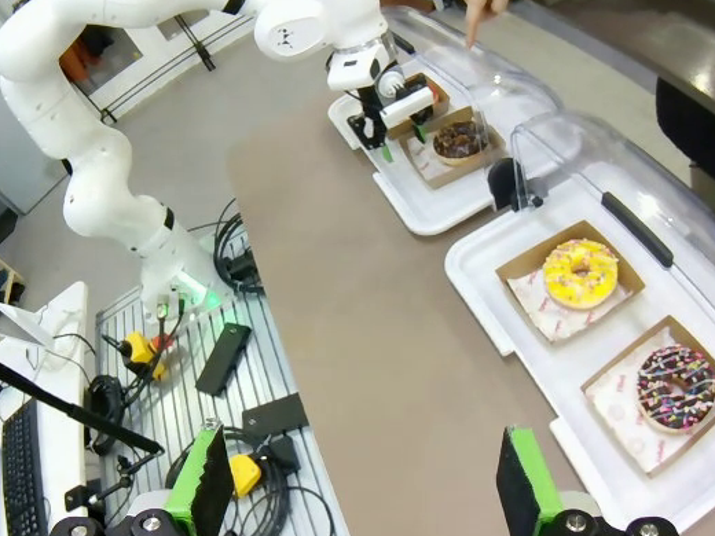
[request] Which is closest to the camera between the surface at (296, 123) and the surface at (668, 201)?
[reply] The surface at (668, 201)
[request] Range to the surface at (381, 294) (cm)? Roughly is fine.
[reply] Approx. 70 centimeters
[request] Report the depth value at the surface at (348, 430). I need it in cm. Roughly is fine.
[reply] Approx. 60 centimeters
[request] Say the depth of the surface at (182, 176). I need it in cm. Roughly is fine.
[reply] Approx. 288 centimeters
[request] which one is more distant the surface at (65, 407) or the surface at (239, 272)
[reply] The surface at (239, 272)
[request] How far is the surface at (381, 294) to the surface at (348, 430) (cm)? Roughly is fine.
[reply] Approx. 20 centimeters
